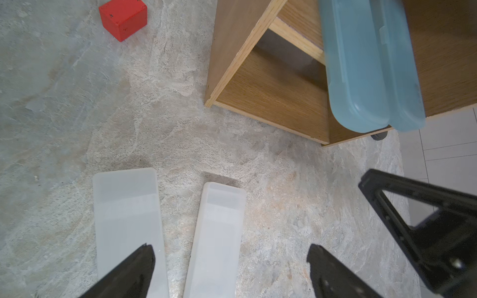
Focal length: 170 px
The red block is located 302 mm from the end effector's fingertips.
